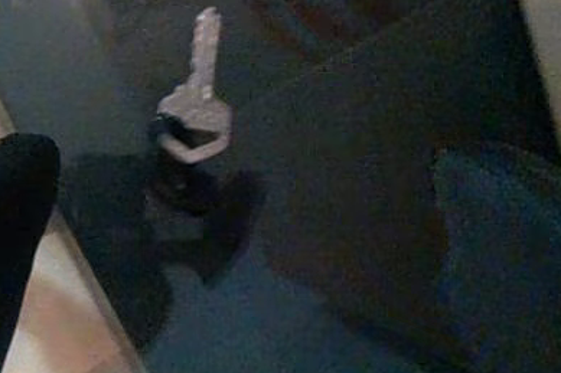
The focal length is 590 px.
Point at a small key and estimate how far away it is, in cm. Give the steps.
Location: (201, 115)
Endpoints: (194, 25), (194, 163)
Span in pixels = 163 - 25 = 138 px
Actual span ≈ 4.4 cm
Distance = focal length × actual span / span in pixels = 590 × 4.4 / 138 = 18.8 cm
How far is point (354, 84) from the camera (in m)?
0.196
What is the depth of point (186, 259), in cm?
18.1
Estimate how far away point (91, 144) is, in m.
0.179
